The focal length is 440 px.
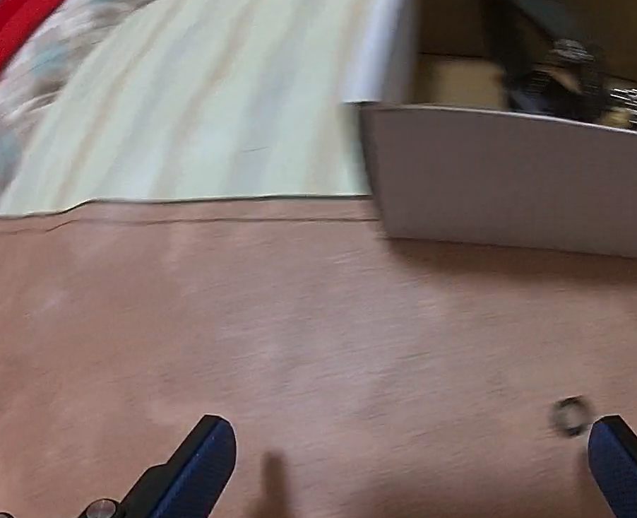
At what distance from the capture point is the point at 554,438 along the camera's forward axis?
0.116m

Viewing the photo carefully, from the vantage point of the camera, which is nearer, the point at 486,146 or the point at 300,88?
the point at 486,146

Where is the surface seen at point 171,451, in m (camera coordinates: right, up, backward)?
(-0.058, -0.069, -0.143)

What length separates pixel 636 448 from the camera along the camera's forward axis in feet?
0.237

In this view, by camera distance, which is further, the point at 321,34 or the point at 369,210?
the point at 321,34

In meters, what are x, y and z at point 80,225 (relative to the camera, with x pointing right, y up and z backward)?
(-0.128, 0.020, -0.205)

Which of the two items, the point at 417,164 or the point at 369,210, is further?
the point at 369,210

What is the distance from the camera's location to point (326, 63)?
0.217 m

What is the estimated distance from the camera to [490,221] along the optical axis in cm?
13.5

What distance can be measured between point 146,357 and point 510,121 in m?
0.152

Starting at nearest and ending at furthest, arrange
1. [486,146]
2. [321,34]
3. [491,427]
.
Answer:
[486,146]
[491,427]
[321,34]

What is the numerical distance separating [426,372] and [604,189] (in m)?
0.082

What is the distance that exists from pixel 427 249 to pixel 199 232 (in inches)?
3.78

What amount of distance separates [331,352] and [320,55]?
163 mm

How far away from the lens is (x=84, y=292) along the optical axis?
7.27 inches

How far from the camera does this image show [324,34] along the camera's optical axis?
0.759 feet

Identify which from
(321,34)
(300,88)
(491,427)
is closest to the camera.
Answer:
(491,427)

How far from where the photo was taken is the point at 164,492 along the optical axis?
0.078 m

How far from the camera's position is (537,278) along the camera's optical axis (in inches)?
5.56

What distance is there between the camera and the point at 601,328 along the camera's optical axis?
0.418 feet

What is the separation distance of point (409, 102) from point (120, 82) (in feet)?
0.663

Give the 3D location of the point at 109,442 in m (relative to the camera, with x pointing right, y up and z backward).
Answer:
(-0.088, -0.070, -0.150)

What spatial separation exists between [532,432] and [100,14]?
0.440 m
